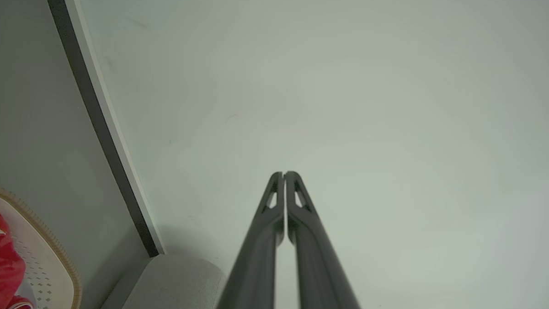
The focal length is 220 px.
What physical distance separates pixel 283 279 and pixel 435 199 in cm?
60.7

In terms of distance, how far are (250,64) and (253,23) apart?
8.2 centimetres

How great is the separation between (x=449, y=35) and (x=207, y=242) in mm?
916

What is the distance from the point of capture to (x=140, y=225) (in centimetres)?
76.7

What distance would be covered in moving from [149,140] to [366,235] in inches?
29.50

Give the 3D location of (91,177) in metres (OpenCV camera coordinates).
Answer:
(-0.491, 0.062, 0.592)

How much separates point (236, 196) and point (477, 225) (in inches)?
31.92

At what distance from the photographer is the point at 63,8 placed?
18.29 inches

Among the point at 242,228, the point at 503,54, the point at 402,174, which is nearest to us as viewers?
the point at 503,54

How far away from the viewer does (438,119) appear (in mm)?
551

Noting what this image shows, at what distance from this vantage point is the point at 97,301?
0.589m

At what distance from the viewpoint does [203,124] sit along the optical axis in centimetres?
58.7

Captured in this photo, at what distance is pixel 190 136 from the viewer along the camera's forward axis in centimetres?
60.6

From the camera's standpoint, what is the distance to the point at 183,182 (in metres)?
0.679

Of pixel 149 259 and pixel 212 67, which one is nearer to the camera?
pixel 212 67

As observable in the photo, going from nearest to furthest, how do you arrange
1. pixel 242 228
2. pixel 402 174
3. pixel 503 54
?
pixel 503 54 → pixel 402 174 → pixel 242 228

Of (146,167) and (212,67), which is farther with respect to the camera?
(146,167)

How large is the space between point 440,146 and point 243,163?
1.784 feet

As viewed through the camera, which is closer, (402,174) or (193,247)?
(402,174)

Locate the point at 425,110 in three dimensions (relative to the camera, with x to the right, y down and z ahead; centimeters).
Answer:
(37.9, -11.1, 54.3)

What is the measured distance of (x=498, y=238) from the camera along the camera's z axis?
72.7 cm

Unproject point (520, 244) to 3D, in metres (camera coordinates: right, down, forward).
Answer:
(0.897, 0.327, 0.731)

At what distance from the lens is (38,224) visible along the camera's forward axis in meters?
0.316
